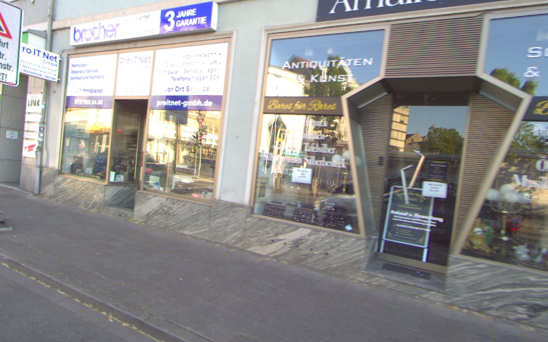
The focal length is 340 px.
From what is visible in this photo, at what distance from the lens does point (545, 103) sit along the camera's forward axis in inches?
149

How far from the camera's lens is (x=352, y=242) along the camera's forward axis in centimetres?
453

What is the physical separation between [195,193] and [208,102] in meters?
2.04

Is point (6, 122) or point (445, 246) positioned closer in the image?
point (445, 246)

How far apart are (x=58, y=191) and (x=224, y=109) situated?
4.82 m

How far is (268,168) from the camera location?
5.84 metres

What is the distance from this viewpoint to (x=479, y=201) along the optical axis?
395cm

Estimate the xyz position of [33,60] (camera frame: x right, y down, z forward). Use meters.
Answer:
(-5.31, -2.34, 7.38)

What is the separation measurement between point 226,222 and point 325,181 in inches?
140

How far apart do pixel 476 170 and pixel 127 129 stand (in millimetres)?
8608

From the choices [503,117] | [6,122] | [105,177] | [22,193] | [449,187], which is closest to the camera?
[503,117]

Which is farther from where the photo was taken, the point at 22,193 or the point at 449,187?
the point at 22,193

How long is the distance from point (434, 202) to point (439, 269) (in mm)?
947

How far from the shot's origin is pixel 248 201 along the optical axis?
5388mm

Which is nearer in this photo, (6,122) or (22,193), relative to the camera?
(22,193)

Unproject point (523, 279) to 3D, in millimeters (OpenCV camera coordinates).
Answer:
(2626, 1100, 3714)

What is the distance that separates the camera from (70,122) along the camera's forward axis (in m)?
8.01

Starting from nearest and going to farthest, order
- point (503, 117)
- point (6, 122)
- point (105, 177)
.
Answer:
point (503, 117) < point (105, 177) < point (6, 122)

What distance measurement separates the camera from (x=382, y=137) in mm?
5182

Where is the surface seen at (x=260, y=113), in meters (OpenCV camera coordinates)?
(-0.21, -0.86, 5.36)

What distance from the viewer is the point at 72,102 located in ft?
25.2

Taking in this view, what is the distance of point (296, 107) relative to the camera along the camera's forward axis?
5004 mm

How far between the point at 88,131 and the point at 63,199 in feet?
5.80
